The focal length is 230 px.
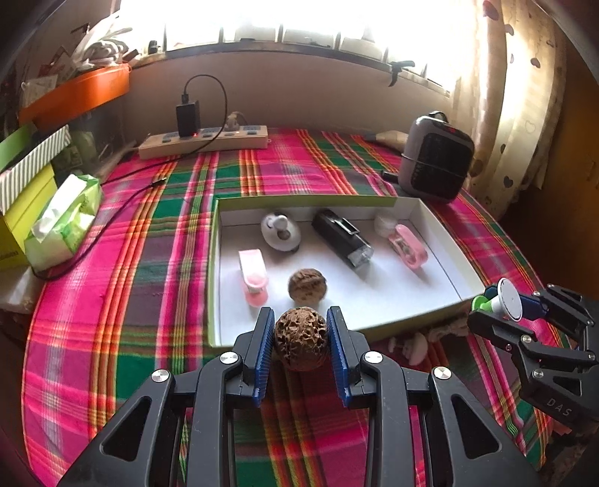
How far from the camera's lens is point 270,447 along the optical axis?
108 millimetres

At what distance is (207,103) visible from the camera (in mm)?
429

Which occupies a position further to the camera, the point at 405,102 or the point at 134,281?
the point at 405,102

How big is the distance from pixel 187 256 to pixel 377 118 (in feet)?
1.942

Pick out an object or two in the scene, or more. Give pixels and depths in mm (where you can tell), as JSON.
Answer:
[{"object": "grey heater", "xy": [434, 157], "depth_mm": 280}, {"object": "pink clip", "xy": [254, 275], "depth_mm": 167}, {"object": "white rounded gadget", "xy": [281, 230], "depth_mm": 211}, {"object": "green tissue pack", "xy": [63, 221]}, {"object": "power strip", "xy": [204, 140], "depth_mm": 352}, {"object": "tray", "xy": [442, 239], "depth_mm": 228}]

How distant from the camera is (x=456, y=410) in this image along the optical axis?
49 millimetres

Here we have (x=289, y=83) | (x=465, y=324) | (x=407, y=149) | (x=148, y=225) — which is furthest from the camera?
(x=289, y=83)

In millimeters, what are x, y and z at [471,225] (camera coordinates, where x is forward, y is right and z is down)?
(316, 296, -50)

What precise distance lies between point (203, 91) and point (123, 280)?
46.8 cm

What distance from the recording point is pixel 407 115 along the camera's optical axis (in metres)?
0.530

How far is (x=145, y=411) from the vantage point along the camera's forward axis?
4.9 cm

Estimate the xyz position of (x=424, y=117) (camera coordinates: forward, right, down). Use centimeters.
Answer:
(26.2, 18.7, -20.4)

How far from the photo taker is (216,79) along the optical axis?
0.385 m

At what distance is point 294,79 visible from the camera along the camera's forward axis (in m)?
0.432

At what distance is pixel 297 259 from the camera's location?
0.215 metres

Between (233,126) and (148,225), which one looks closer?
(148,225)

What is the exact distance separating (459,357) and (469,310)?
0.164ft

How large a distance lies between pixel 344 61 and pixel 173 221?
0.532m
